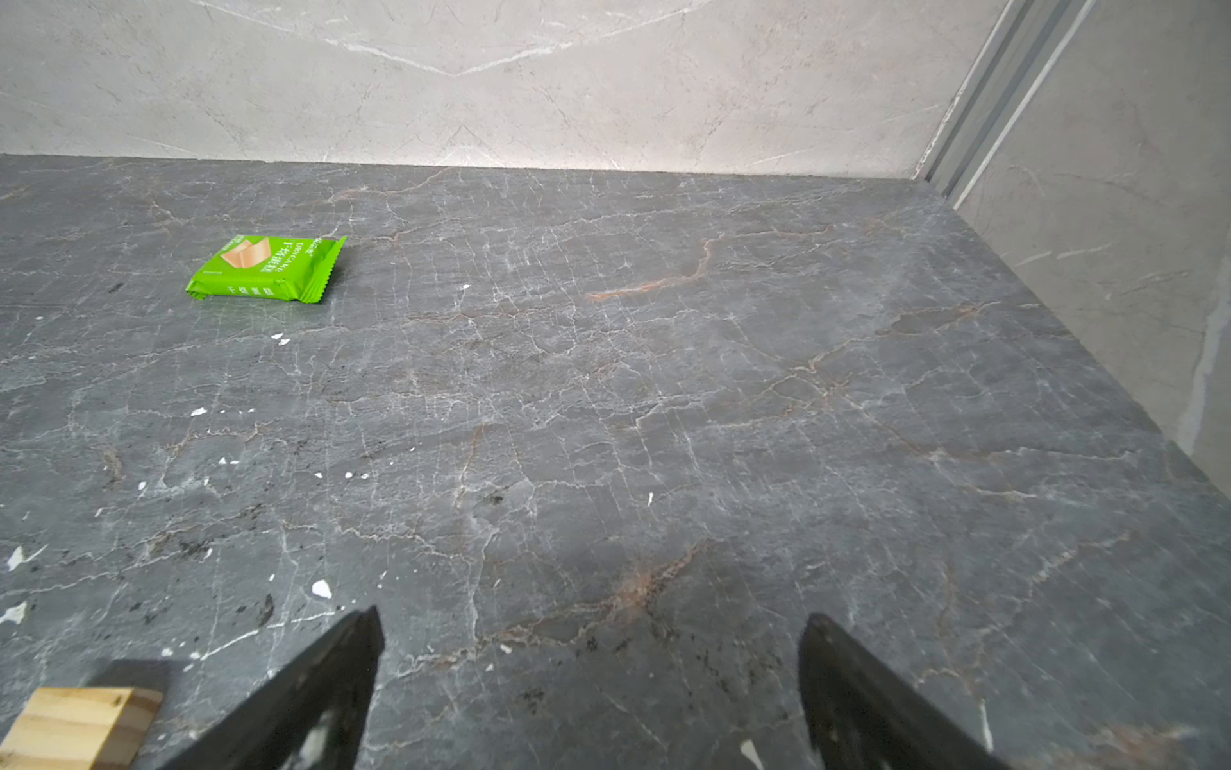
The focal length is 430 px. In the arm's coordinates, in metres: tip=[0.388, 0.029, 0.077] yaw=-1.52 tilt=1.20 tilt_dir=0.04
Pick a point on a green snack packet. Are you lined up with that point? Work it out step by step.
Green snack packet: pixel (276, 268)
Going straight down, the gripper lands at: (582, 691)
Gap right in the image ~ -0.189 m
Gap up in the image ~ 0.204 m
Image right, in the arm's axes = (cos(yaw), sin(yaw)) = (cos(-1.52), sin(-1.52)) = (0.051, -0.999)
Image up, in the arm's axes = (-sin(yaw), cos(yaw)) = (0.999, 0.051)
Move = gap right * image right + gap up * image up = -0.189 * (0.051, -0.999) + 0.204 * (0.999, 0.051) = (0.194, 0.199) m
Target = tip + move = (0.388, 0.029) + (0.194, 0.199) = (0.582, 0.228) m
Distance to move = sqrt(0.194**2 + 0.199**2) = 0.278 m
Lined up (within 0.02 m)? 0.278 >= 0.02, so no
